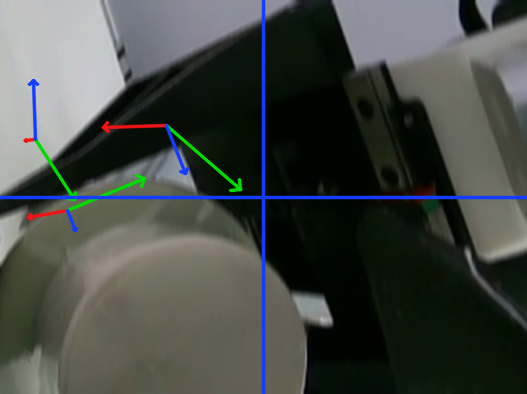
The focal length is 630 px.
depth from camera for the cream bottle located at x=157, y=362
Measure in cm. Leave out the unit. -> 11.6
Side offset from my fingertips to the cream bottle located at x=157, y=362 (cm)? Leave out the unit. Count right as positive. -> -0.4
